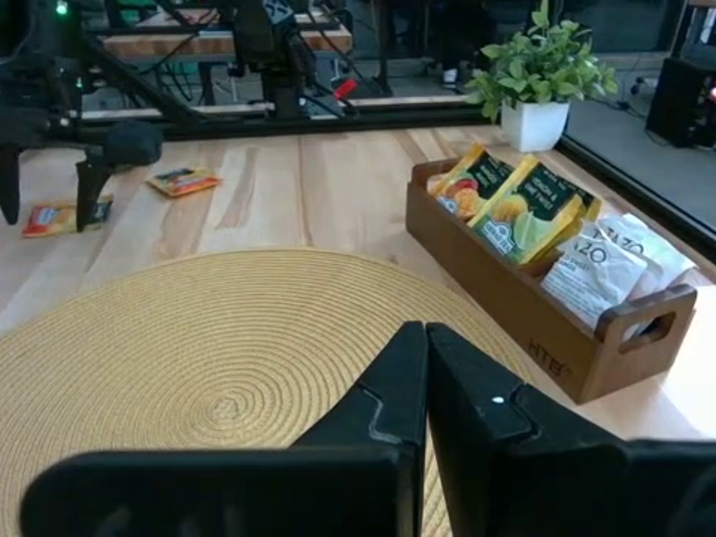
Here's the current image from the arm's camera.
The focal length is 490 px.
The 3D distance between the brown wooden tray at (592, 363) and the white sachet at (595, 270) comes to 57 millimeters.
